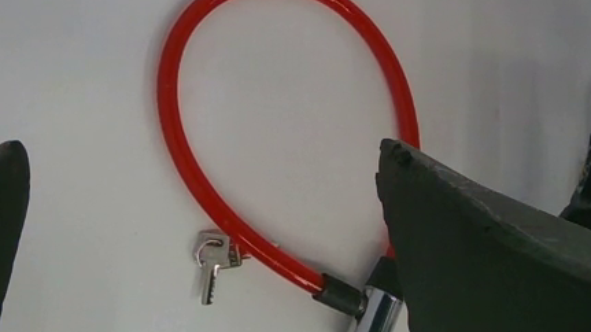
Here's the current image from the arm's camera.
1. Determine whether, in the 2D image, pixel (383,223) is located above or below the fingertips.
below
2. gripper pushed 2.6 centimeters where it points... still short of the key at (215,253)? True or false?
true
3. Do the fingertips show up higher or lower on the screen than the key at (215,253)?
higher
